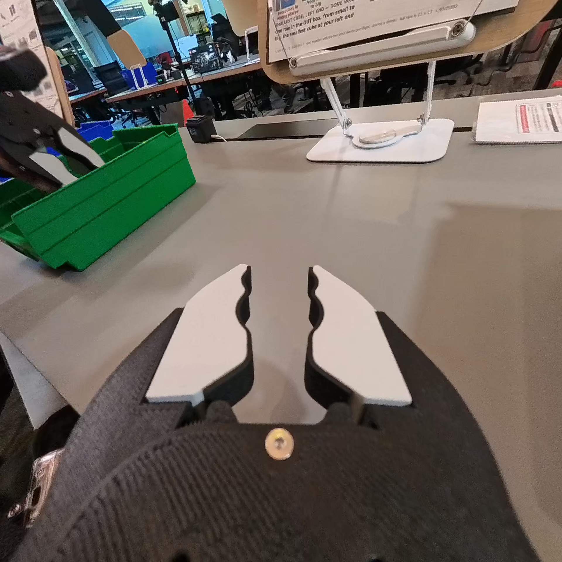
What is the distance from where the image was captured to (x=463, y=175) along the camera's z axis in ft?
1.023

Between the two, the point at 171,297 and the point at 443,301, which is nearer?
the point at 443,301

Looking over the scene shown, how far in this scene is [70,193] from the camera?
30.8cm

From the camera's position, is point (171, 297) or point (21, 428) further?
point (21, 428)

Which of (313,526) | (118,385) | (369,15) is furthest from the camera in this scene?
(369,15)

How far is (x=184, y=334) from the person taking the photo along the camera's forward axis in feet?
0.270

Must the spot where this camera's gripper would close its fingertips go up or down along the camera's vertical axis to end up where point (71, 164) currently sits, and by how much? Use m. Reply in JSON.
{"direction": "up", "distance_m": 0.178}

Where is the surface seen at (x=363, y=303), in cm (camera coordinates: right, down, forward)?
(3.5, 0.9, 9.9)

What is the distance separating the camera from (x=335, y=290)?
107 millimetres

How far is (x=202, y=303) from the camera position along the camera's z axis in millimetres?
97

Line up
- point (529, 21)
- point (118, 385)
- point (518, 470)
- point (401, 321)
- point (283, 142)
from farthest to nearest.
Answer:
point (283, 142), point (529, 21), point (401, 321), point (518, 470), point (118, 385)

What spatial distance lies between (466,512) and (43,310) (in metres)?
0.436

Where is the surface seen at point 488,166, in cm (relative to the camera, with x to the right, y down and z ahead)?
(27.5, -15.1, 31.2)

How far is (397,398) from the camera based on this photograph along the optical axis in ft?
0.209

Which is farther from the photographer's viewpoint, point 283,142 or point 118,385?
point 283,142

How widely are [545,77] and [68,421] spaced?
91.38 inches

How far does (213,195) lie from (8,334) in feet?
1.110

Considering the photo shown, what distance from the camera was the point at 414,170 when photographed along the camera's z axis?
343 millimetres

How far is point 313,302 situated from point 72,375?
0.875ft

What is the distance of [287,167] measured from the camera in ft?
1.455

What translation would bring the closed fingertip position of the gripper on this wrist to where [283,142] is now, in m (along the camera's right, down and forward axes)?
(0.006, -0.305, 0.387)

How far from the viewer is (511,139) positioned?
0.339 metres

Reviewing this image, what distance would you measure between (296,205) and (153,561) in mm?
352

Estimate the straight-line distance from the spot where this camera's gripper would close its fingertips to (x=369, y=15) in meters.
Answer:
0.343

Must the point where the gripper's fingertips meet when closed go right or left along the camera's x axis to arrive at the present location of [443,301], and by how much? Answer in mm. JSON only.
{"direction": "right", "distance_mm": 139}

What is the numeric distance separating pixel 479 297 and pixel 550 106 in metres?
0.440

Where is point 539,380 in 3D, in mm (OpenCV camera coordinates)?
(166, 64, 151)
